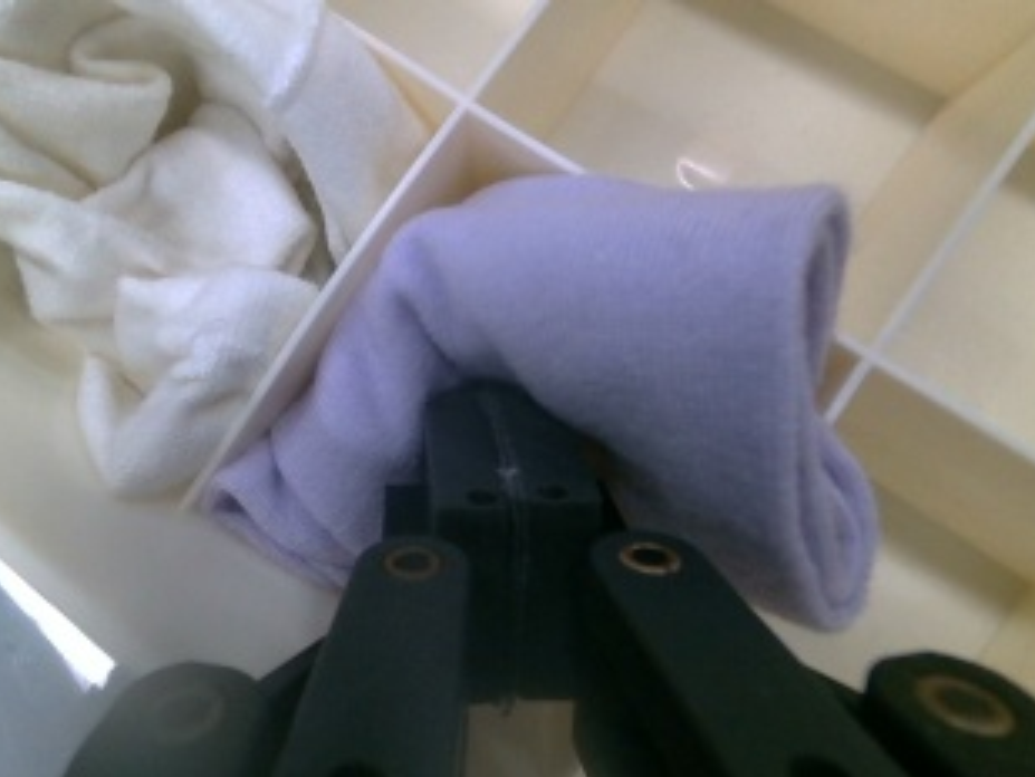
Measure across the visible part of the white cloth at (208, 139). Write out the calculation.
Actual span ≈ 5.3 cm
Endpoints: (18, 257), (360, 45)
Span in the image = √((360 - 18)² + (257 - 45)²) = 402 px
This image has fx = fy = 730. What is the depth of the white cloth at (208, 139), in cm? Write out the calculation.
Depth = focal length × actual span / span in the image = 730 × 5.3 / 402 = 9.6 cm
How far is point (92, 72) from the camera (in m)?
0.09
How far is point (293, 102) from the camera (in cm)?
8.4
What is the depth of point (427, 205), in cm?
9.8
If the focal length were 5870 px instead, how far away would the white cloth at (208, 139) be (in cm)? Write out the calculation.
Depth = focal length × actual span / span in the image = 5870 × 5.3 / 402 = 77.4 cm
